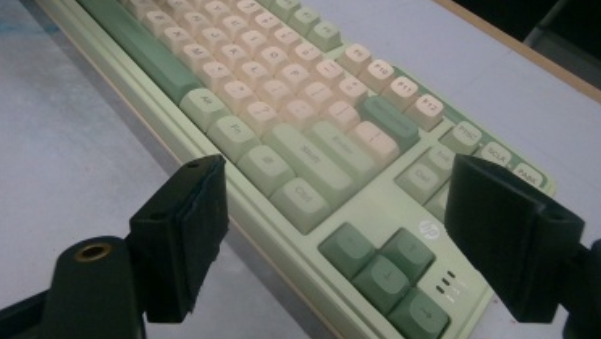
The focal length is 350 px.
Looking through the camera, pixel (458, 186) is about 3.7 in away.
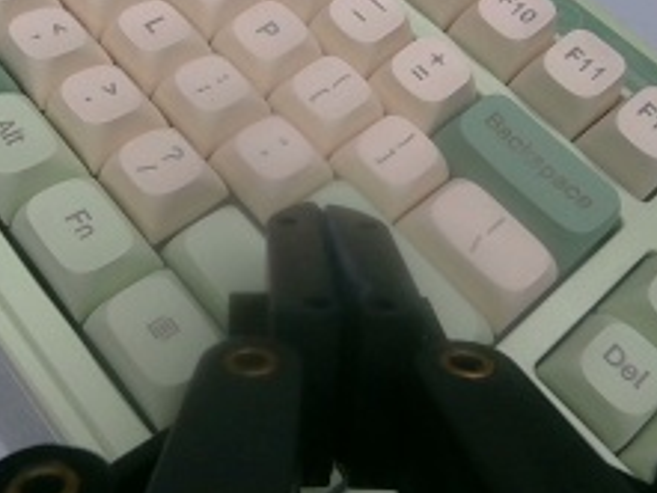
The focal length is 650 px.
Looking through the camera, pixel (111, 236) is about 4.2 in away.
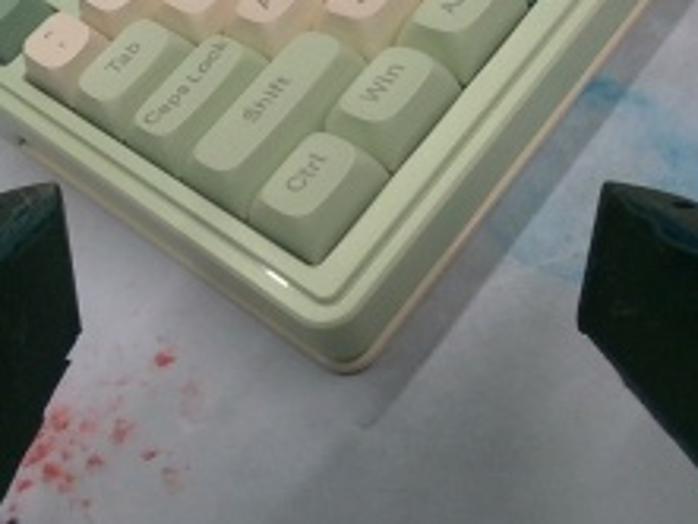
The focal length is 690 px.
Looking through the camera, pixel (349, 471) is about 5.0 in away.
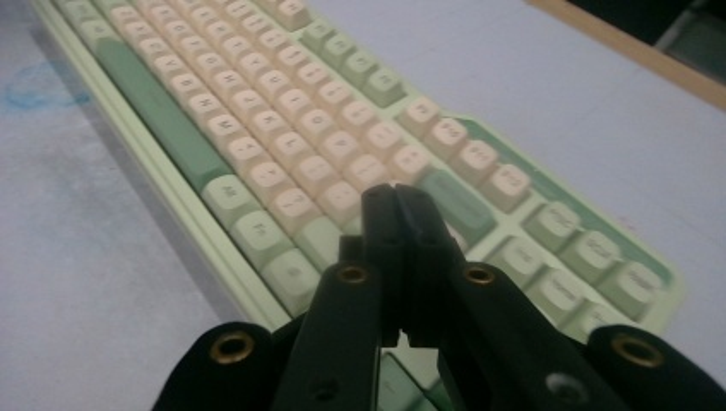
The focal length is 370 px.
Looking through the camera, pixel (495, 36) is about 12.7 in away.
